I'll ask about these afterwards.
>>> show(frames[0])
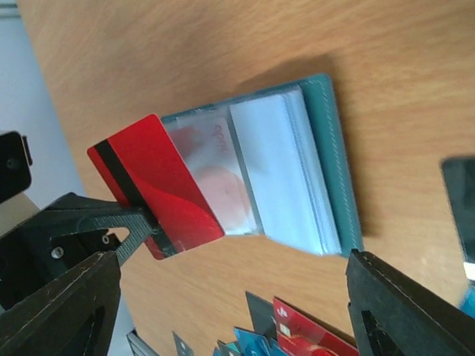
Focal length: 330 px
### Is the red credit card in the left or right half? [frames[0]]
Left.

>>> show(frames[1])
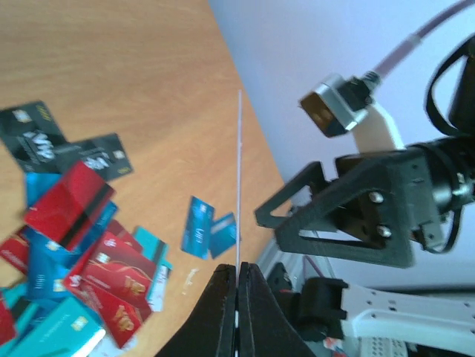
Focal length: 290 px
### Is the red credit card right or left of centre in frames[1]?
Left.

